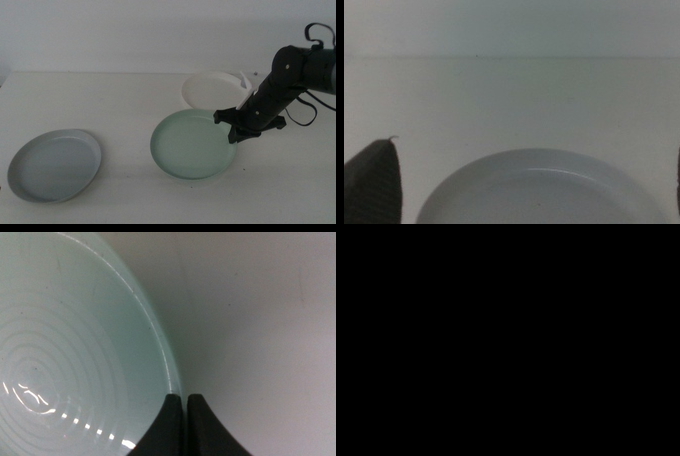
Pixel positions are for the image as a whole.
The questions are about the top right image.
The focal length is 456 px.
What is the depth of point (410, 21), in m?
0.633
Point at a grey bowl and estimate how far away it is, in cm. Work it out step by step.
Location: (540, 193)
Endpoints: (434, 190), (645, 190)
Apparent size = 645 - 434 = 211 px
Real size ≈ 17.0 cm
Depth = focal length · real size / apparent size = 456 · 17.0 / 211 = 36.7 cm
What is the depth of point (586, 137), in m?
0.471
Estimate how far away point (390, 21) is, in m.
0.632
